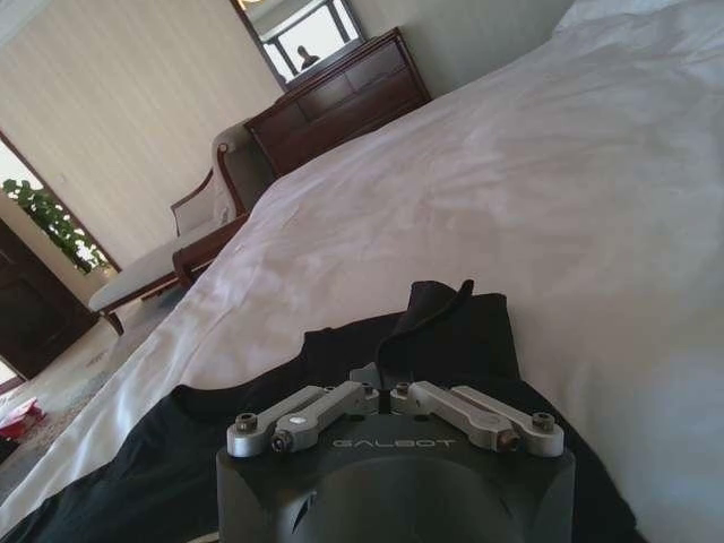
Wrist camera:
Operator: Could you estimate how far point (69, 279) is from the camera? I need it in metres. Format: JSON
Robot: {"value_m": 4.55}
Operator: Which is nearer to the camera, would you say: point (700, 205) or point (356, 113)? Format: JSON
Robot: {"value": "point (700, 205)"}
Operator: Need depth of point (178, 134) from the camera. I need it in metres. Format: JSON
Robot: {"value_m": 3.46}
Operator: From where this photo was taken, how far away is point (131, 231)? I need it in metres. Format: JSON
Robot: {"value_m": 3.93}
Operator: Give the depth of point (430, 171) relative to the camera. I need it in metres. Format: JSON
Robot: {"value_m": 0.70}
